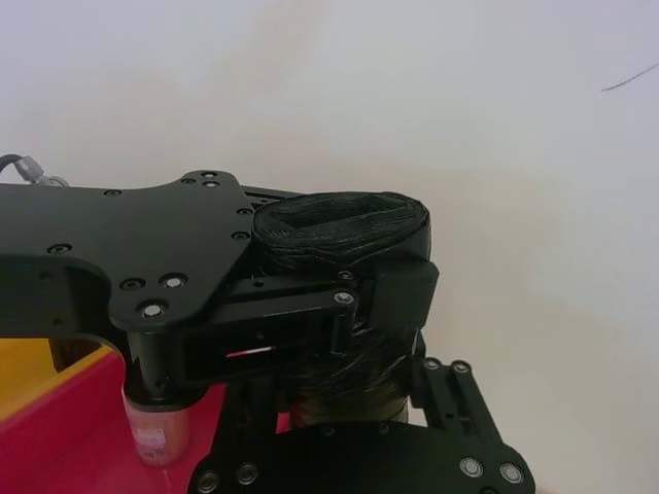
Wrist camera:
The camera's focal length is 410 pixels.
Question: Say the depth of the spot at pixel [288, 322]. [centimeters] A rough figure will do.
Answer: The spot at pixel [288, 322] sits about 10 cm away.

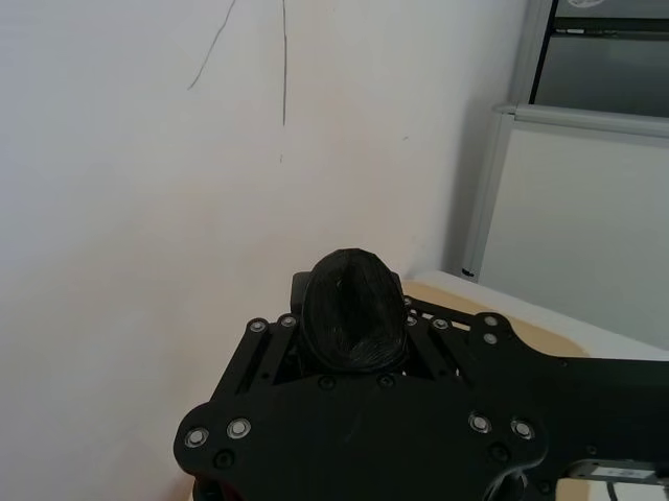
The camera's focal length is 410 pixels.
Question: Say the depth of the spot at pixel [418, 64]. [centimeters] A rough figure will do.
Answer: The spot at pixel [418, 64] sits about 42 cm away.

